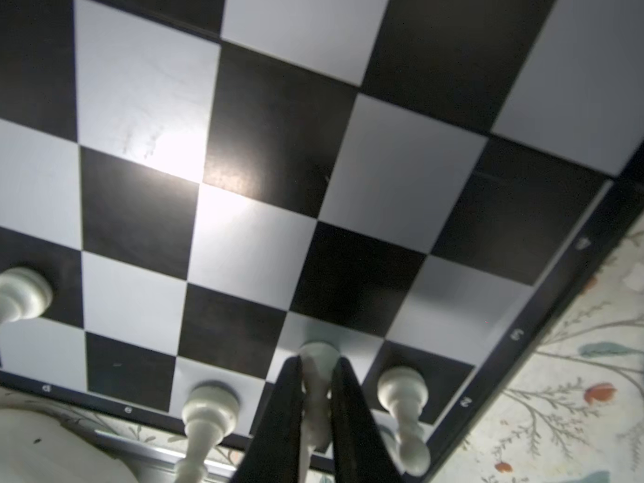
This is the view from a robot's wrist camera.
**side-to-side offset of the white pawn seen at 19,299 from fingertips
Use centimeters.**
8.7 centimeters to the left

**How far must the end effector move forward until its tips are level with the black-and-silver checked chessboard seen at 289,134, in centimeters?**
1.2 centimeters

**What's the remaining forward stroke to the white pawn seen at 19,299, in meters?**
0.009 meters

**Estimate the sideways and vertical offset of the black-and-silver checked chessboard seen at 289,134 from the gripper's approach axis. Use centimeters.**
0.6 centimeters to the left, 6.6 centimeters up

